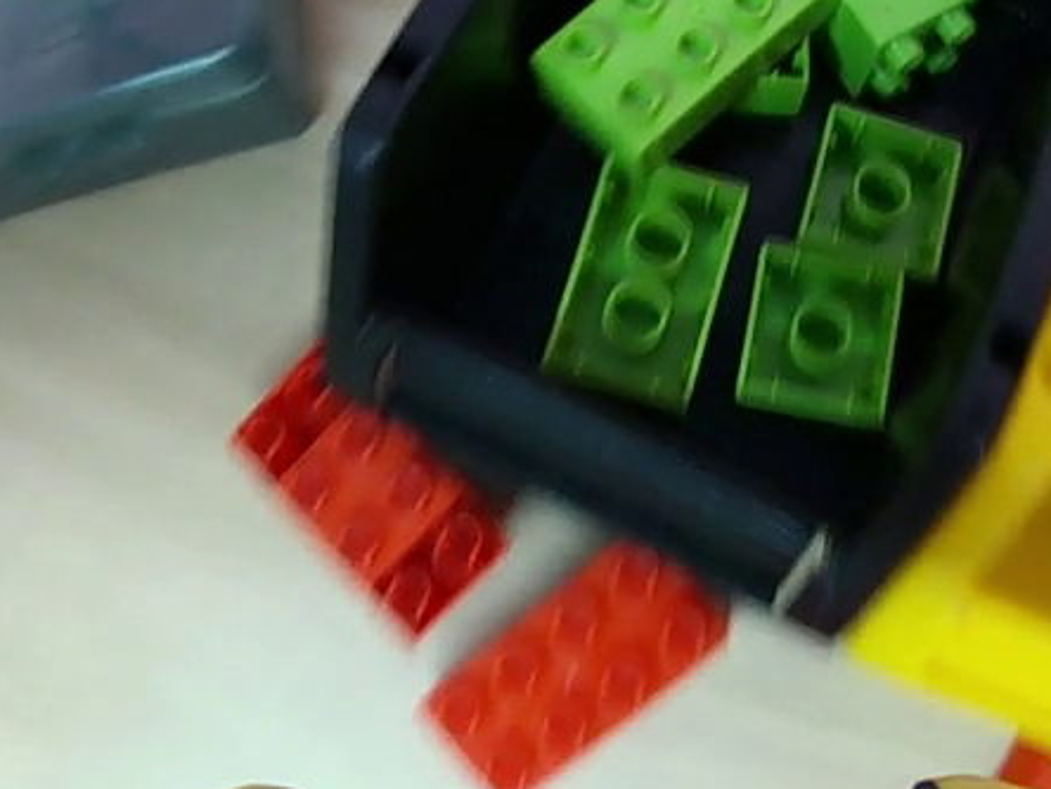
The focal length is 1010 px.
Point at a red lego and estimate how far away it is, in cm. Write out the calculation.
Location: (576, 666)
Opposite edges: (533, 606), (624, 722)
Size in the image = √((624 - 533)² + (722 - 606)²) = 147 px
Real size ≈ 3.1 cm
Depth = focal length · real size / size in the image = 1010 · 3.1 / 147 = 21.3 cm
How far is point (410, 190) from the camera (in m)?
0.181
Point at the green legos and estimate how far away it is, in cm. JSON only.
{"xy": [694, 27], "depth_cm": 19.5}
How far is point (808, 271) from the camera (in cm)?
20.7
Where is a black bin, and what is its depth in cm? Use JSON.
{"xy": [564, 441], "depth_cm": 18.9}
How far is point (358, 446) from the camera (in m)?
0.212
